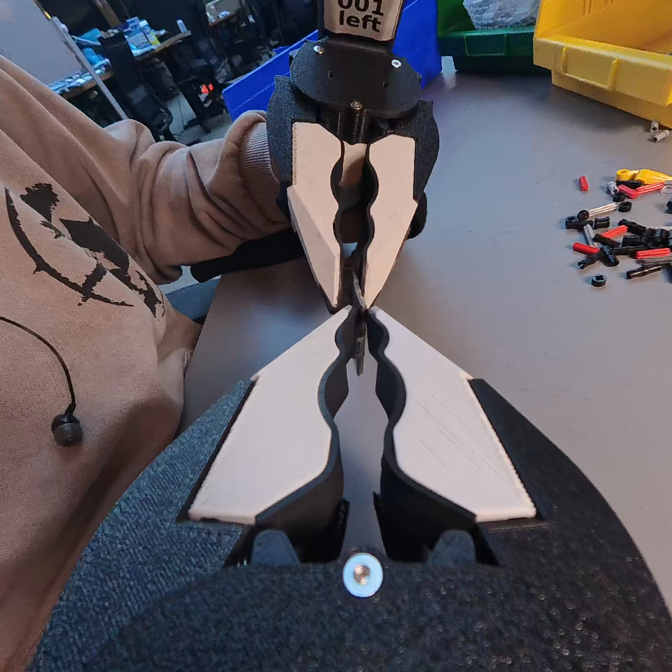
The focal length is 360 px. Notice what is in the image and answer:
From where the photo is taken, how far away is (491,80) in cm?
48.3

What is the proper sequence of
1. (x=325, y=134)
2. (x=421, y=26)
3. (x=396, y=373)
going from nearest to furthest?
(x=396, y=373) < (x=325, y=134) < (x=421, y=26)

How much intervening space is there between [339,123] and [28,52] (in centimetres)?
335.7

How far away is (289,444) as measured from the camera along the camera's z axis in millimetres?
77

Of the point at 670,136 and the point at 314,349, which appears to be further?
the point at 670,136

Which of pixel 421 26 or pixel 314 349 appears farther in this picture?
pixel 421 26

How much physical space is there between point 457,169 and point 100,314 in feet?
1.104

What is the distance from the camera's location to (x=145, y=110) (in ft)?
10.894

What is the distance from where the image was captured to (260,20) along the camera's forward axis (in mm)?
3387

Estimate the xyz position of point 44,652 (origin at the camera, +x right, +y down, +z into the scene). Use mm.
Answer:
(-39, 43, 50)

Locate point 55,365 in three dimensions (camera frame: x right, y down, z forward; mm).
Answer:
(-159, 18, 220)

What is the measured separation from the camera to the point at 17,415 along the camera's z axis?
0.199 m

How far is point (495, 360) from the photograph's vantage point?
197mm

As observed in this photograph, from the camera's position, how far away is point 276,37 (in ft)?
11.016

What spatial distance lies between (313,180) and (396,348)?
11.1 cm

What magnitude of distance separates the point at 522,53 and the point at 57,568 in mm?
640

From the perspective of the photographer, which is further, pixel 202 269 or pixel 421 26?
pixel 421 26

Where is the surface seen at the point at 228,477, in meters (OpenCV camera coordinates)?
(-0.020, 0.028, 0.071)

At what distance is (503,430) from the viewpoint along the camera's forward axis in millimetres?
76

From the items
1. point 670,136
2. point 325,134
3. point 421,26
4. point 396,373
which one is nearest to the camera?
point 396,373

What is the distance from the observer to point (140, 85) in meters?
3.322

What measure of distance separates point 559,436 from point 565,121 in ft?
1.125

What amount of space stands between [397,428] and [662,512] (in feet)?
0.428
